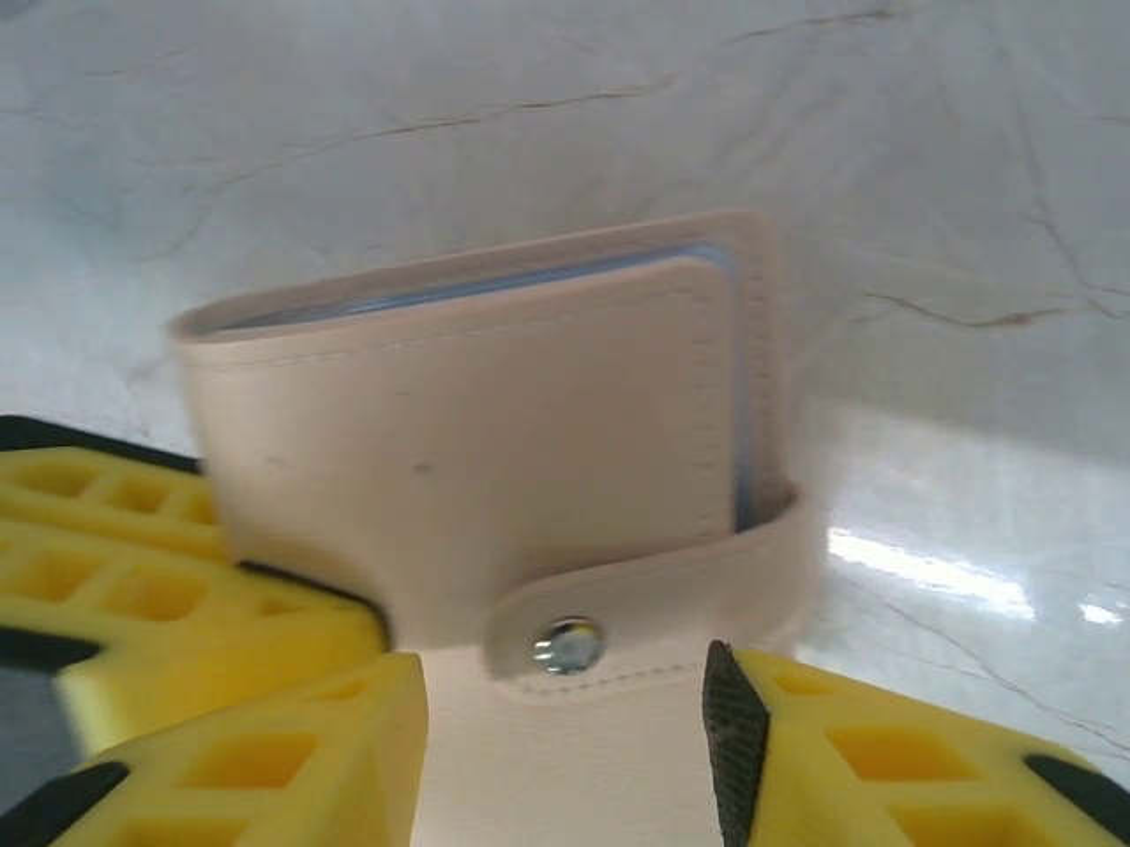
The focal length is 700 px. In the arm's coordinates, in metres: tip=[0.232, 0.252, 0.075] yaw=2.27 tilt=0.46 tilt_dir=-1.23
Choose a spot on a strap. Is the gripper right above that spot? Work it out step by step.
Strap: pixel (707, 574)
Spot straight below the gripper: (586, 660)
Gap right in the picture ≈ 0.015 m
Gap up in the picture ≈ 0.013 m
Picture right, in the arm's axes = (cos(yaw), sin(yaw)) = (cos(2.27), sin(2.27)) = (-0.644, 0.765)
Picture up, in the arm's axes = (-sin(yaw), cos(yaw)) = (-0.765, -0.644)
Move = gap right · picture right + gap up · picture up = 0.015 · (-0.644, 0.765) + 0.013 · (-0.765, -0.644) = (-0.020, 0.003) m
Goal = tip + move = (0.232, 0.252) + (-0.020, 0.003) = (0.212, 0.255) m
Distance to move = √((-0.020)² + 0.003²) = 0.02022 m
Lined up (within 0.02 m)? 0.02022 ≥ 0.02, so no
